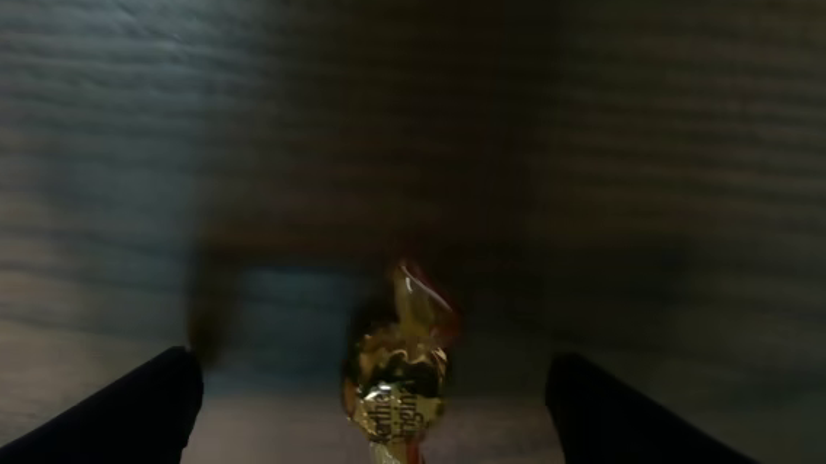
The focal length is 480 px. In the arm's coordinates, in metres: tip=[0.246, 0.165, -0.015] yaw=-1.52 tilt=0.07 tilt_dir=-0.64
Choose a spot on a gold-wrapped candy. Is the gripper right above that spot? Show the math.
Gold-wrapped candy: pixel (397, 386)
Where the gripper would land: (381, 352)
Gap right in the picture: about 0.002 m
Gap up in the picture: about 0.003 m
Picture right, in the arm's axes = (cos(yaw), sin(yaw)) = (cos(-1.52), sin(-1.52)) = (0.051, -0.999)
Picture up, in the arm's axes = (-sin(yaw), cos(yaw)) = (0.999, 0.051)
Move = gap right * picture right + gap up * picture up = 0.002 * (0.051, -0.999) + 0.003 * (0.999, 0.051) = (0.003, -0.002) m
New position = tip + move = (0.246, 0.165) + (0.003, -0.002) = (0.249, 0.163) m
Distance to move = sqrt(0.003^2 + (-0.002)^2) = 0.004 m
Lined up (within 0.02 m)? 0.004 < 0.02, so yes
